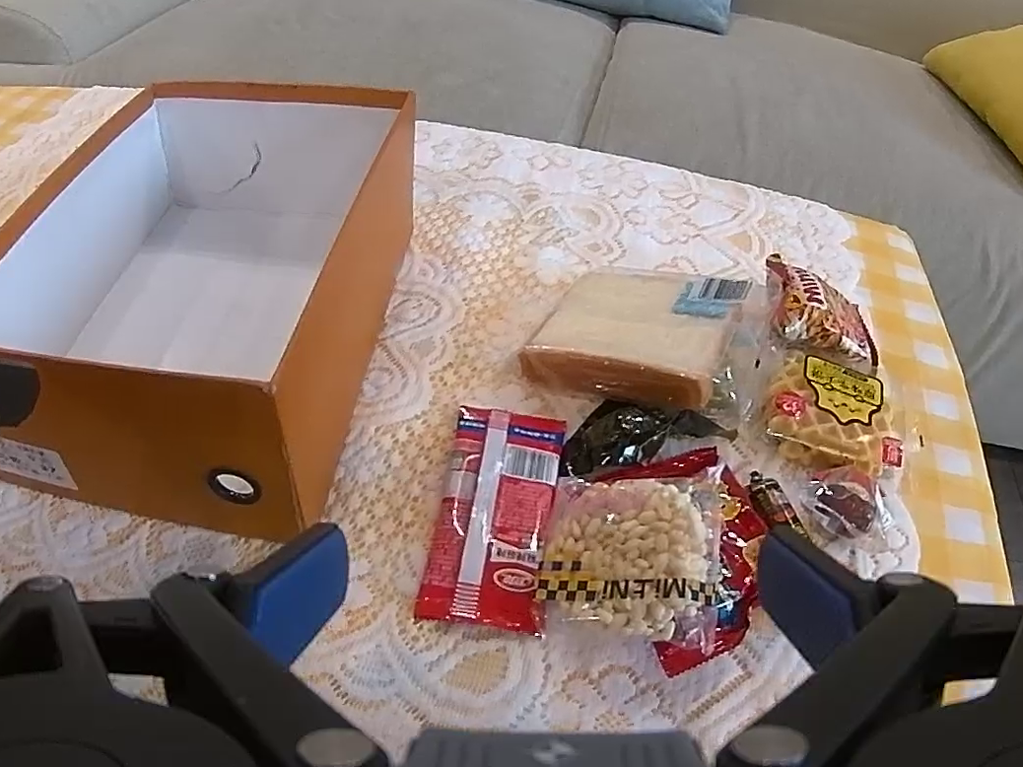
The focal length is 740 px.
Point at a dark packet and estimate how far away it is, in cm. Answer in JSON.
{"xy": [627, 435], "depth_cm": 39.0}
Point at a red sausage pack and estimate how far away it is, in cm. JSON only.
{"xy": [496, 519], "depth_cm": 36.6}
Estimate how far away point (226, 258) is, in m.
0.50
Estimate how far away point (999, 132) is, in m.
0.86
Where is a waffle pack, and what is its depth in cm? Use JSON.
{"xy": [834, 410], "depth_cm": 42.9}
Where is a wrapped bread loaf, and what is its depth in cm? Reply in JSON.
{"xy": [634, 331], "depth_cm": 43.6}
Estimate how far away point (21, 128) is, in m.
0.63
